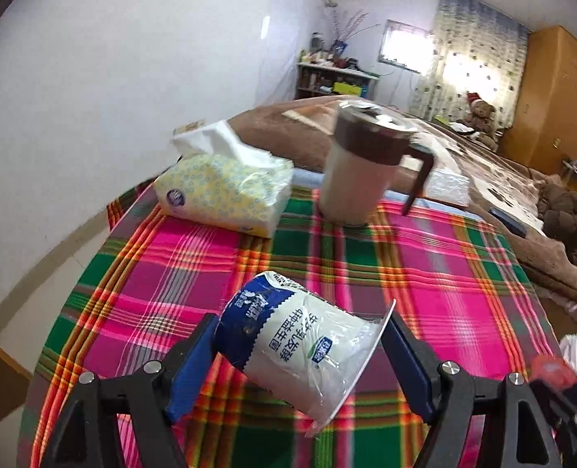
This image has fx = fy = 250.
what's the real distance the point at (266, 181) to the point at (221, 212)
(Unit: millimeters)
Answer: approx. 54 millimeters
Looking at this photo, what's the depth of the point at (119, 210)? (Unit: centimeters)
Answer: approx. 33 centimeters
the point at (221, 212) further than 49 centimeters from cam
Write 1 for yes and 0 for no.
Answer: 0
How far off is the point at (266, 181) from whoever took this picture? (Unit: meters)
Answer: approx. 0.25 meters
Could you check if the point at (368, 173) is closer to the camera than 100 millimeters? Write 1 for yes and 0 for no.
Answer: 0
